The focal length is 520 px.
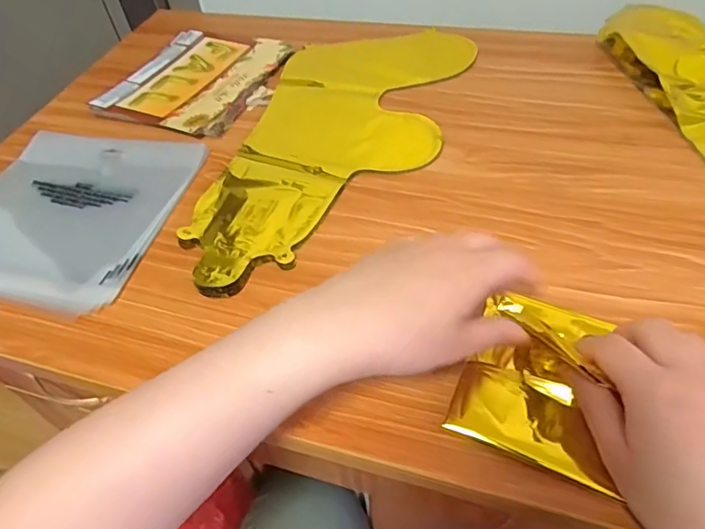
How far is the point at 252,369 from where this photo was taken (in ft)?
0.87

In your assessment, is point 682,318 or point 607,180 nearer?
point 682,318

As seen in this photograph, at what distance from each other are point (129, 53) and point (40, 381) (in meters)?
0.46

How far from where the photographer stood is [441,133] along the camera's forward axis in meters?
0.51

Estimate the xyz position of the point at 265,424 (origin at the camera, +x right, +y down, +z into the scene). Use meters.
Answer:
(-0.045, 0.083, 0.269)

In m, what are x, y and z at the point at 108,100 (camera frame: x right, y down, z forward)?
(-0.274, -0.184, 0.582)

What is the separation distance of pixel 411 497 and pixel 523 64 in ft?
1.63

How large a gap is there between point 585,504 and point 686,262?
200mm

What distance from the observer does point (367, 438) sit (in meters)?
0.32

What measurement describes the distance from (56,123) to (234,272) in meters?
0.37

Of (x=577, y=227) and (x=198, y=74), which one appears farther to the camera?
(x=198, y=74)

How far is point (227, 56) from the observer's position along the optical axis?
0.64 metres

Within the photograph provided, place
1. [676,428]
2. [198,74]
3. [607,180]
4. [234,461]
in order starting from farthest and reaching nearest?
1. [198,74]
2. [607,180]
3. [234,461]
4. [676,428]

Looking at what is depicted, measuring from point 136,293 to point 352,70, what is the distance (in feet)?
1.16

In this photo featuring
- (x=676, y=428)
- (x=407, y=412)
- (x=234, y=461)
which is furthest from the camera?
(x=407, y=412)

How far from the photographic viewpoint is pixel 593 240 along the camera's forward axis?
409 mm

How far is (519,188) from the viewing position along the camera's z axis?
18.01 inches

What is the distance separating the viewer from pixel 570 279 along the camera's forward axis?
387 millimetres

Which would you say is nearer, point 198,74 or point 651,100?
point 651,100

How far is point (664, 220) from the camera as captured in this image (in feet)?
1.36

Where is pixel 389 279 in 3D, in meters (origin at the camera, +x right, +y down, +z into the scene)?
(0.020, 0.008, 0.274)

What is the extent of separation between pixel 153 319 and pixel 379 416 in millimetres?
186

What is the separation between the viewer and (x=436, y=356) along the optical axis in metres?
0.28
